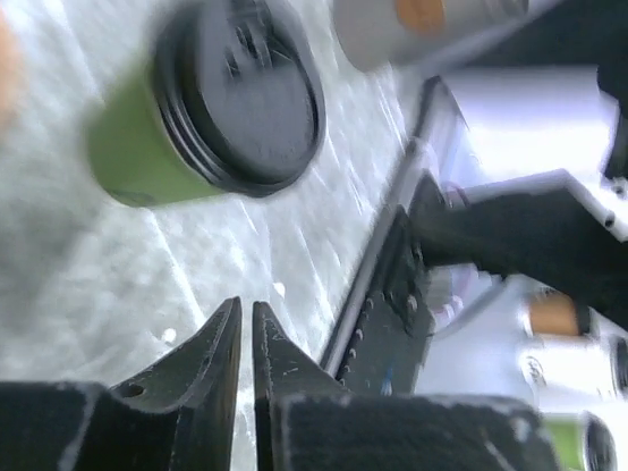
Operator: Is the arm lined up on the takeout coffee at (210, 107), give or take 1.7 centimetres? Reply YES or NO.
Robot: NO
